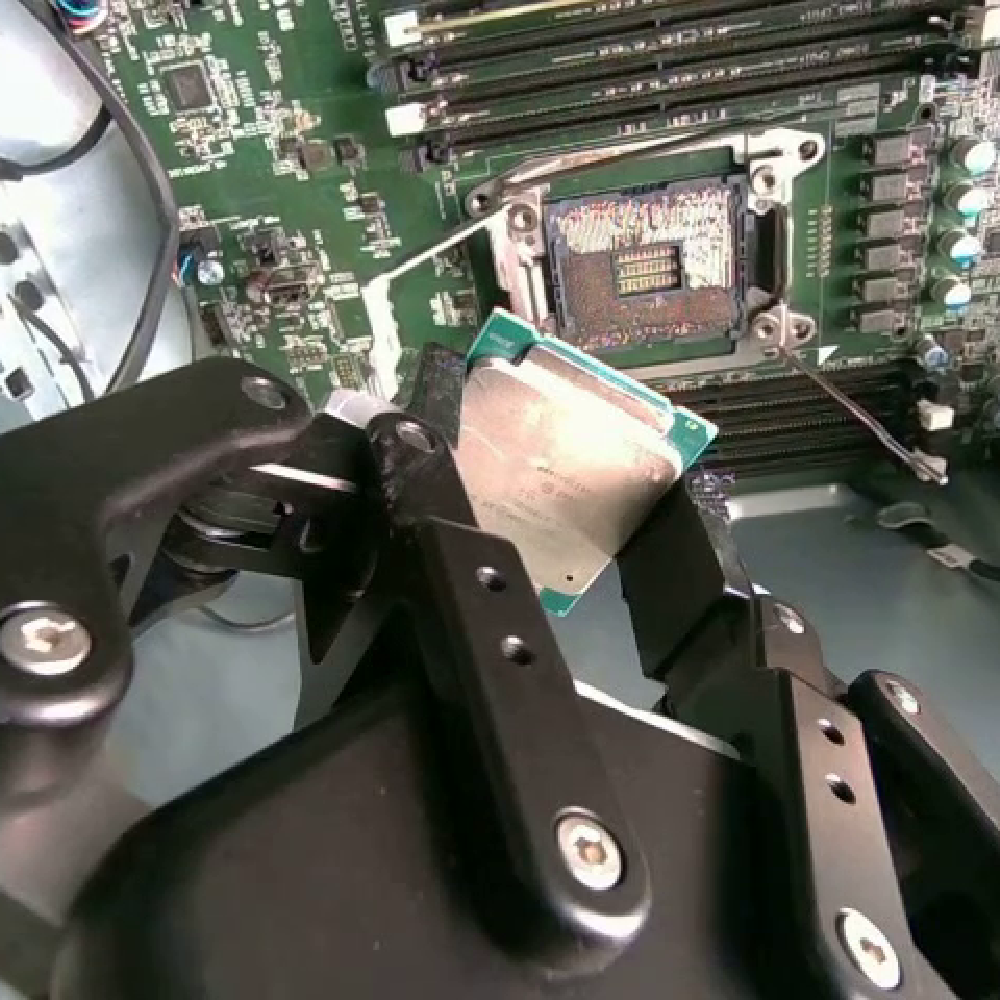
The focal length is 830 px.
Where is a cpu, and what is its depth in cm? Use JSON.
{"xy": [569, 461], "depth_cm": 14.5}
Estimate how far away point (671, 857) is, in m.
0.08
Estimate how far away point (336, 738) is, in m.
0.07
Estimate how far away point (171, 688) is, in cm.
27.3
